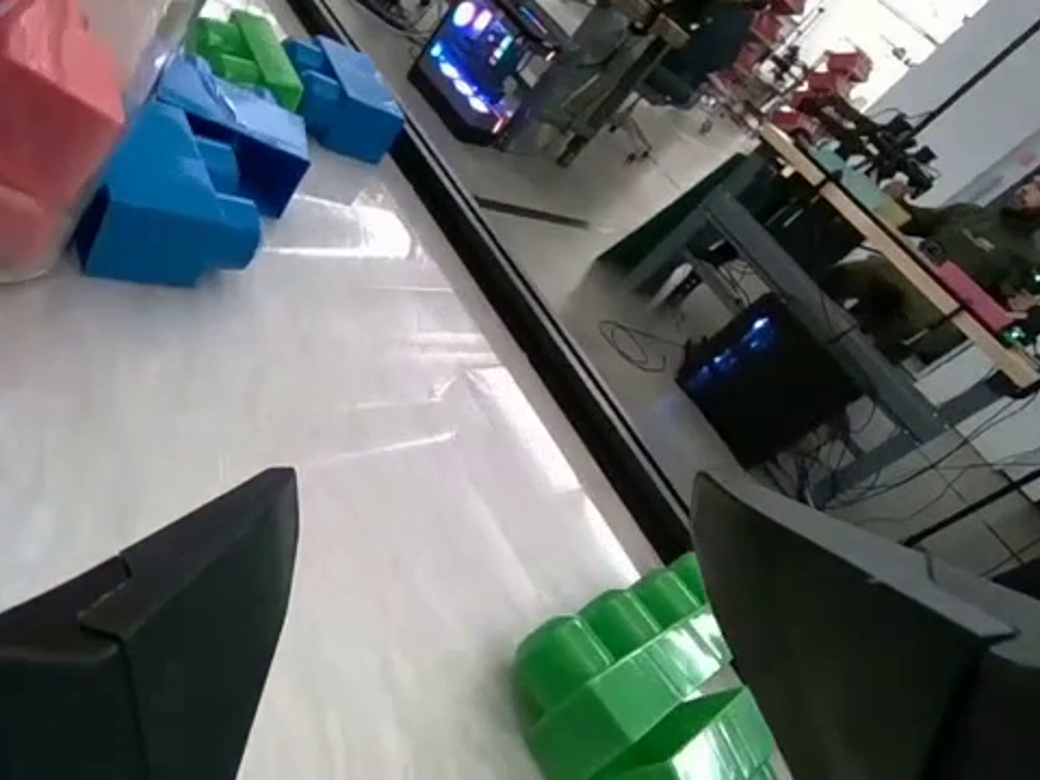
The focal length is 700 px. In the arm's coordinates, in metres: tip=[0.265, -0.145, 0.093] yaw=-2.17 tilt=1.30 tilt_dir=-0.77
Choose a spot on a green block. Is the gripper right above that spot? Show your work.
Green block: at (644, 672)
Going straight down, the gripper lands at: (239, 749)
Gap right in the picture ≈ 0.109 m
Gap up in the picture ≈ 0.037 m
Picture right, in the arm's axes = (cos(yaw), sin(yaw)) = (cos(-2.17), sin(-2.17)) = (-0.564, -0.826)
Picture up, in the arm's axes = (-sin(yaw), cos(yaw)) = (0.826, -0.564)
Move = gap right × picture right + gap up × picture up = 0.109 × (-0.564, -0.826) + 0.037 × (0.826, -0.564) = (-0.031, -0.111) m
Target = tip + move = (0.265, -0.145) + (-0.031, -0.111) = (0.234, -0.256) m
Distance to move = √((-0.031)² + (-0.111)²) = 0.115 m
Lined up (within 0.02 m)? 0.115 ≥ 0.02, so no
